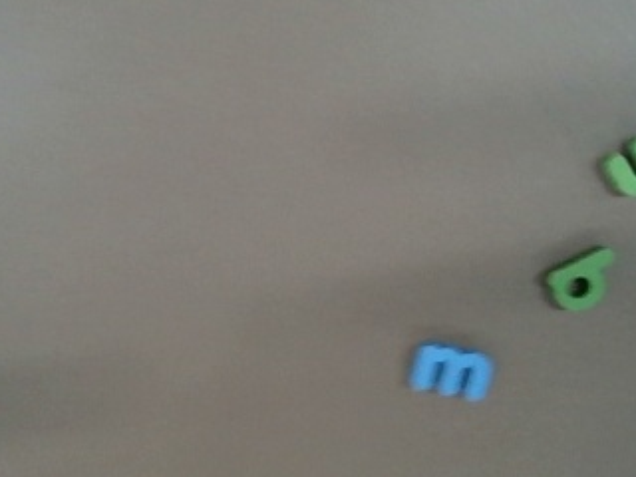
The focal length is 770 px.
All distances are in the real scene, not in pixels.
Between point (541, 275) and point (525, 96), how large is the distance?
88 mm

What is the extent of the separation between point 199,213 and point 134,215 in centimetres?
3.2

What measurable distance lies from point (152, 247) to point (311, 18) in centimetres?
13.2

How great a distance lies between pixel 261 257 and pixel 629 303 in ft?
0.610

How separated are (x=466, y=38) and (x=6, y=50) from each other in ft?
0.702

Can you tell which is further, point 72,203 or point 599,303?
point 599,303

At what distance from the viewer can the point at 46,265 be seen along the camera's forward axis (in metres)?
0.366

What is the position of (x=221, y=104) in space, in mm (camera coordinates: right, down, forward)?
(-46, -63, 362)

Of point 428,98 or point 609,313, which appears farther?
point 609,313

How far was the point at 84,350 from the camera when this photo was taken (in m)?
0.376

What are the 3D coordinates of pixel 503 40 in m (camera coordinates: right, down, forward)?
(0.086, -0.092, 0.371)

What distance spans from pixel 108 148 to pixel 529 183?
0.669ft

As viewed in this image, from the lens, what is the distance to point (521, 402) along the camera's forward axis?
40.6 centimetres

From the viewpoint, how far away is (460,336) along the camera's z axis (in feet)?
1.301

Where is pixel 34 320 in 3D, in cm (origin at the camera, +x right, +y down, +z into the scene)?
(-14.1, 4.1, 37.1)

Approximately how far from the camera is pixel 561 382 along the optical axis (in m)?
0.406

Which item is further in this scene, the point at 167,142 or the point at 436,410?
the point at 436,410

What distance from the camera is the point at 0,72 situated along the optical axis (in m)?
0.347

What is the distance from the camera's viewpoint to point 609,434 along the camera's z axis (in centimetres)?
41.4

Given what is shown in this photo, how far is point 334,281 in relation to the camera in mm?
384

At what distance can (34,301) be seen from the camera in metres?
0.369
